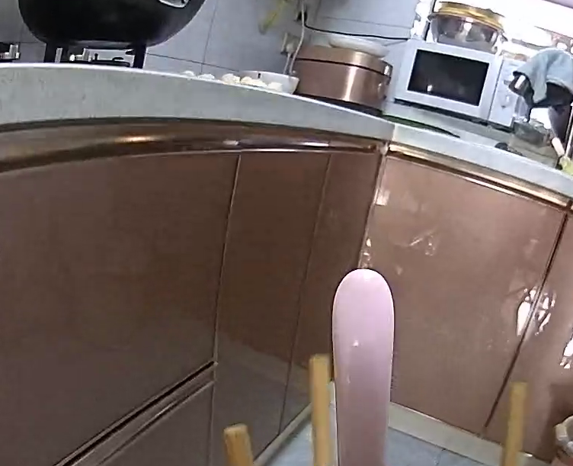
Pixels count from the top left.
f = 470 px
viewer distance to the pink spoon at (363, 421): 10.0 centimetres
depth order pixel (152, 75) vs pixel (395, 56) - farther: pixel (395, 56)
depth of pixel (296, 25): 159.2 centimetres
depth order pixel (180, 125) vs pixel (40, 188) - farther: pixel (180, 125)
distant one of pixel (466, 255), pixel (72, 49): pixel (466, 255)
